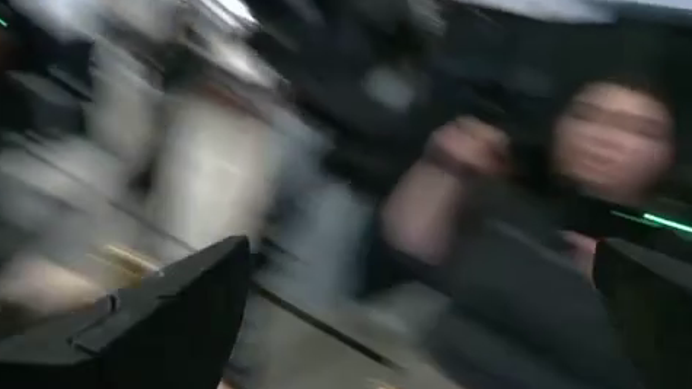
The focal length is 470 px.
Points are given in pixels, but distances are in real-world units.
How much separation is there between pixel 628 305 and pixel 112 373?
8.9 centimetres

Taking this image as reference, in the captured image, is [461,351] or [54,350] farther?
[461,351]

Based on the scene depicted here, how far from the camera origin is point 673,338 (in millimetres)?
77

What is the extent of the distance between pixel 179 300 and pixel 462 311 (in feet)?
3.18

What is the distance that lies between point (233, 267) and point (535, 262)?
3.009ft

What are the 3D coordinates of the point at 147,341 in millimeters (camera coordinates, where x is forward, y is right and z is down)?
(71, -29, 21)

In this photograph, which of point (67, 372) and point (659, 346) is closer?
point (67, 372)

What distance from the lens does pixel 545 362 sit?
876 mm

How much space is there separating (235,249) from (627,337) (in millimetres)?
81

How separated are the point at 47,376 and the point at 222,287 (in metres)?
0.04

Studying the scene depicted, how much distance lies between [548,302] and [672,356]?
0.89 meters

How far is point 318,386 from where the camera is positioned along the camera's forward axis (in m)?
1.90

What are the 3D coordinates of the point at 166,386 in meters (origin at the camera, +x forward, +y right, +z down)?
(0.077, -0.028, 0.030)

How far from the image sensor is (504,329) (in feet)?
3.03

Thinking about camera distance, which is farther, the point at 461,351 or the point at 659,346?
the point at 461,351

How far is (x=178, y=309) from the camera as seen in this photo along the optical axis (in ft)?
0.26

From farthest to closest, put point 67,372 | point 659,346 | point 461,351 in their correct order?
point 461,351, point 659,346, point 67,372

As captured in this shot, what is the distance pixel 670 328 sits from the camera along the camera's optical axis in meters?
0.08

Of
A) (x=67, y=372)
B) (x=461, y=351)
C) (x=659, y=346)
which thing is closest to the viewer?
(x=67, y=372)

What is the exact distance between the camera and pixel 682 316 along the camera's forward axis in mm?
75

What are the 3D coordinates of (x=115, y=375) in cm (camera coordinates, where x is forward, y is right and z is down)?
(6.4, -3.0, 2.4)

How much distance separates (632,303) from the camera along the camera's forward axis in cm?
8.7

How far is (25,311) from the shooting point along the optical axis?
599 mm
